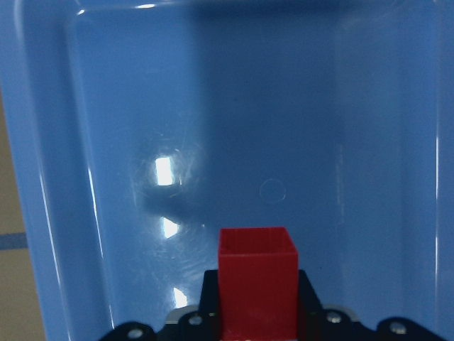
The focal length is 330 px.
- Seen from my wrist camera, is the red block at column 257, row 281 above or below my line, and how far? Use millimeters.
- up 16 mm
